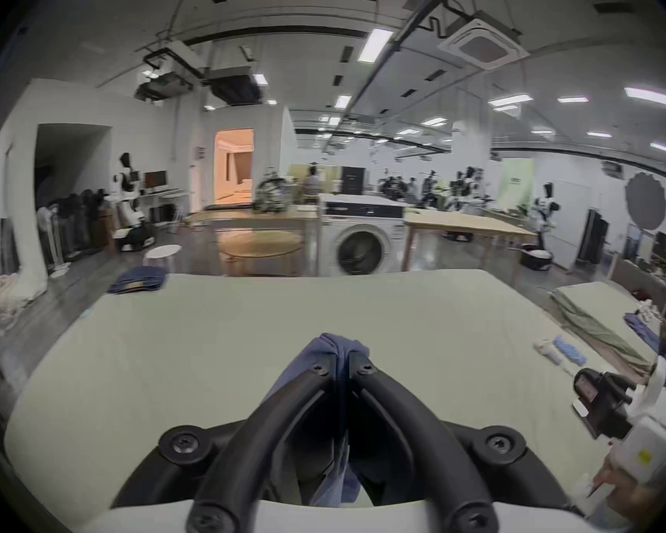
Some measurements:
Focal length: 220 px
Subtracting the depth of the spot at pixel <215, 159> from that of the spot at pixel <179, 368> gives -4.80 m.
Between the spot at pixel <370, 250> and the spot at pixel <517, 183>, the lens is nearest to the spot at pixel <370, 250>.
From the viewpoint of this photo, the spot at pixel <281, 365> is 0.51 m away.
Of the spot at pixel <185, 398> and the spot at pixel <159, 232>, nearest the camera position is the spot at pixel <185, 398>.
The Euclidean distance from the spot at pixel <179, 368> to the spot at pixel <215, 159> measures 6.57 m.
